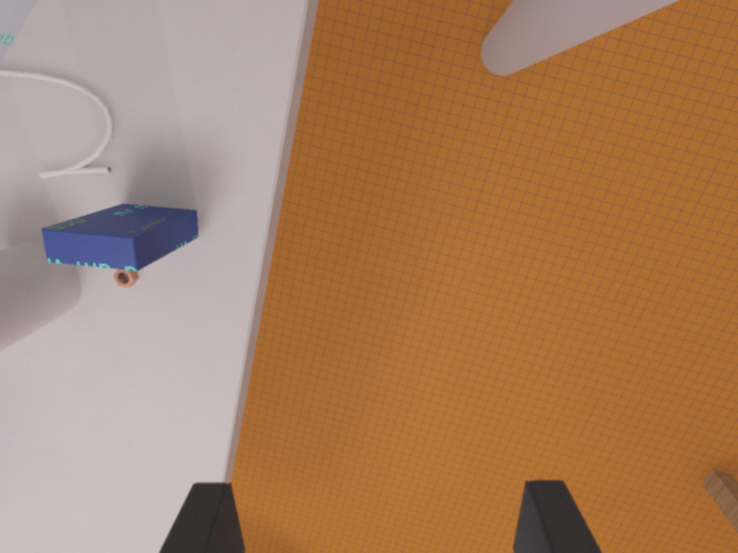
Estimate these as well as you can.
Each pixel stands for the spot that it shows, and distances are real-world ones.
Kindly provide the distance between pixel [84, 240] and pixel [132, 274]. 10.0 centimeters
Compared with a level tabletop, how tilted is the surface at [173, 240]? 90°
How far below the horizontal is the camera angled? 69°
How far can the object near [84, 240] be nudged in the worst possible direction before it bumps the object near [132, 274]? 3.2 centimeters
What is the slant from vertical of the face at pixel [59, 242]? 90°
